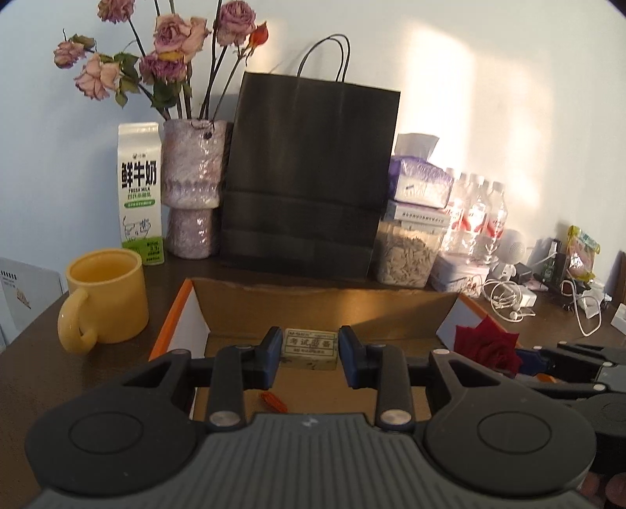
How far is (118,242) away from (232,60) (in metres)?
0.480

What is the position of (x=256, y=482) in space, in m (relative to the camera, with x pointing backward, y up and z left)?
(-0.040, -0.039, 0.010)

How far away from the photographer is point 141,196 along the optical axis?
0.391 meters

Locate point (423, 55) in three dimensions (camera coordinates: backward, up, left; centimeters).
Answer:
(-45.0, 41.9, -22.8)

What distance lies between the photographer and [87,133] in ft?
1.597

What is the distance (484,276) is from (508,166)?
0.922ft

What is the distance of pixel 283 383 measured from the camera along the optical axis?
0.261 meters

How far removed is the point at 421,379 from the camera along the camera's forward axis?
93mm

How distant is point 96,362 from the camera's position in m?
0.228

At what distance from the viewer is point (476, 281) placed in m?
0.491

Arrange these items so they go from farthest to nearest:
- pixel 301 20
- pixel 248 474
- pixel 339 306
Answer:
pixel 301 20 → pixel 339 306 → pixel 248 474

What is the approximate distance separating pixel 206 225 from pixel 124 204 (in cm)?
15.2

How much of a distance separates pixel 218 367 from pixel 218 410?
0.074 feet

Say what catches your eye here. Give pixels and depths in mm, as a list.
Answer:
- small beige eraser (310, 348): 133 mm
- open cardboard box (324, 303): 314 mm
- black paper bag (309, 176): 446 mm
- seed jar (407, 254): 482 mm
- yellow mug (103, 297): 235 mm
- milk carton (140, 192): 388 mm

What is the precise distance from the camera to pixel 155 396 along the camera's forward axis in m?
0.063

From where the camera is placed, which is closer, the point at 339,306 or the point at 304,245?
the point at 339,306

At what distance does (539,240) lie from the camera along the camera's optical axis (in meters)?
0.609

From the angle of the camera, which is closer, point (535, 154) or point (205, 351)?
point (205, 351)
